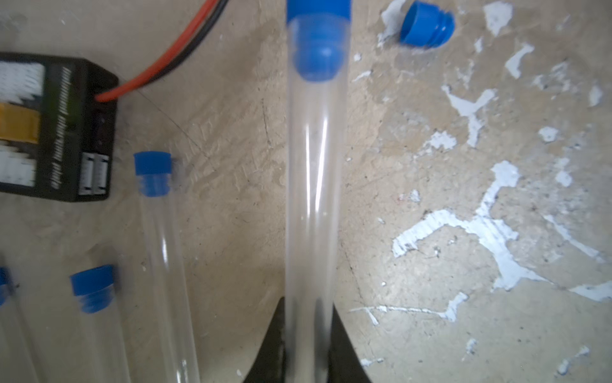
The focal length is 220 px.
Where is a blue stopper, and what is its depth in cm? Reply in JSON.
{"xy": [428, 27], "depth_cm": 9.7}
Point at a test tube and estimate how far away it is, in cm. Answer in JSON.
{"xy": [154, 162], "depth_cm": 10.6}
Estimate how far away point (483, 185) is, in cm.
10.8
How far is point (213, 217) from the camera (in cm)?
11.8
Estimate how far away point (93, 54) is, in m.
0.122
